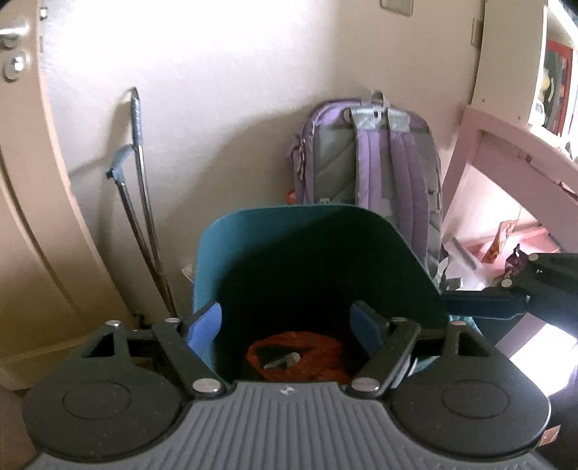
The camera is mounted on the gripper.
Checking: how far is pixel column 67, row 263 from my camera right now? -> 45.9 centimeters
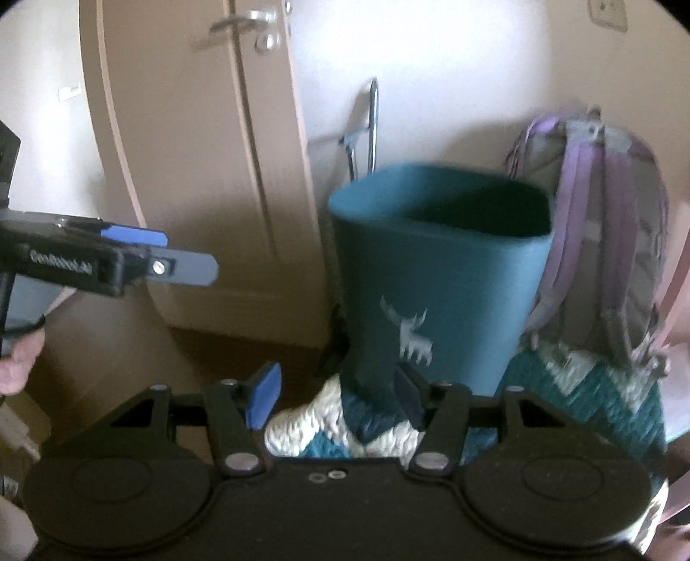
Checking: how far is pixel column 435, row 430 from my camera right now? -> 6.9 centimeters
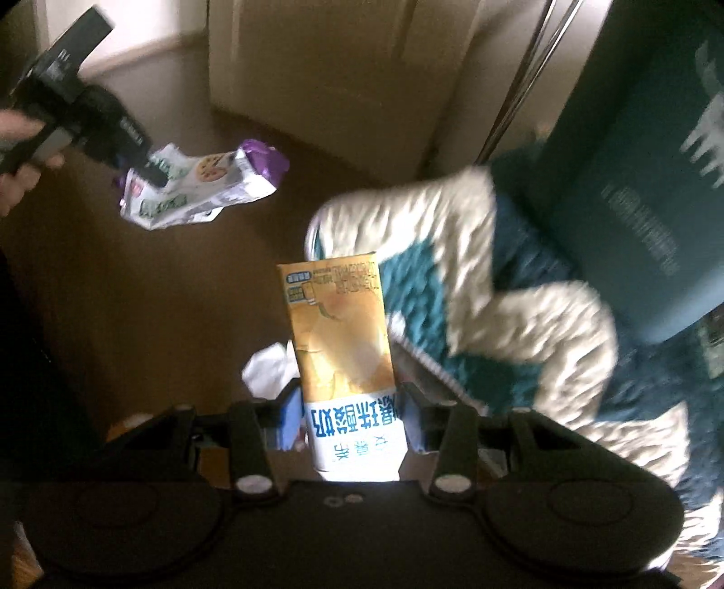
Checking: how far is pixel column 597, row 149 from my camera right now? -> 16.8 centimeters
